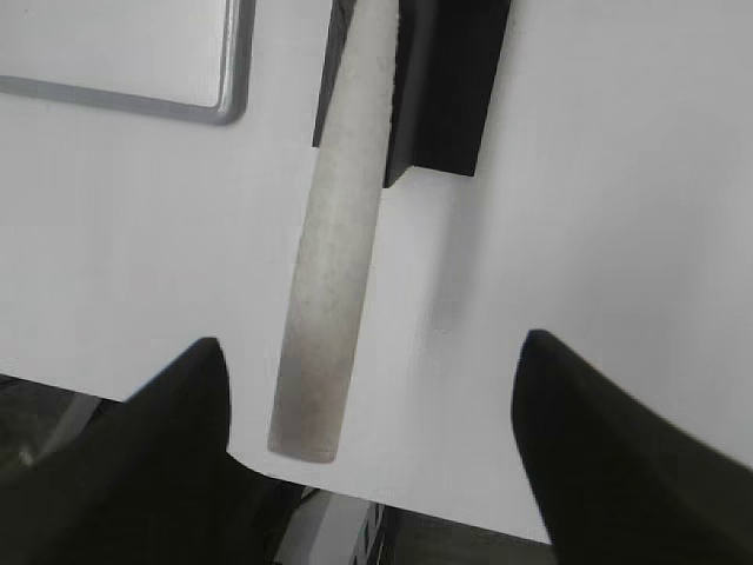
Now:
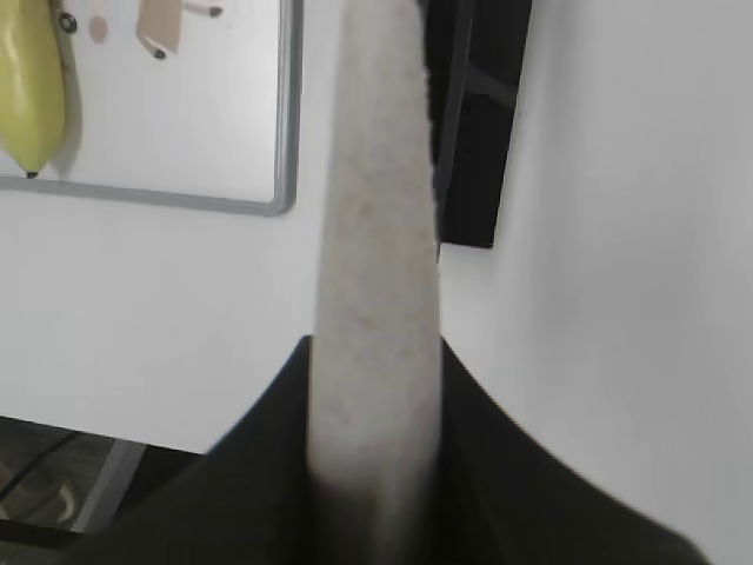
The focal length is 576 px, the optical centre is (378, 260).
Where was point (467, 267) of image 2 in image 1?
[443, 200]
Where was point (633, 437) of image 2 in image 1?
hidden
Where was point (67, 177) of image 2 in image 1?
out of view
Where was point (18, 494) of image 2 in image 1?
out of view
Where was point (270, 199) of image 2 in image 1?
[213, 103]
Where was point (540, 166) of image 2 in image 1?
[536, 80]
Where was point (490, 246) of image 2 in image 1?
[471, 175]
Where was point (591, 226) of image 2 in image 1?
[590, 156]
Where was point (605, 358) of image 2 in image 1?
[595, 315]
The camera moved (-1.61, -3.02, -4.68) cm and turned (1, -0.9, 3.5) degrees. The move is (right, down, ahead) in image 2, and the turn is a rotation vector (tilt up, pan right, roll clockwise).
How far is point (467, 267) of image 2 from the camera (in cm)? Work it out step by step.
Same point in image 1: (443, 200)
Lens distortion: small
With the camera's turn undone = (443, 200) rotated by (-1, 0.9, -3.5) degrees = (449, 206)
Disparity in y = 206 - 267 = -61 px
Pixels from centre = 206 - 260 = -54 px
Depth = (focal length * move down - pixels from centre * move ahead) / disparity = (576 * (-3.02) - (-54) * (-4.68)) / (-61) = (-1739.52 - 252.72) / (-61) = -1992.24 / (-61) = 32.7 cm
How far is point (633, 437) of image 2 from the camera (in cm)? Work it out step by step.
Same point in image 1: hidden, so can't triangulate
Depth ~ 33.6 cm
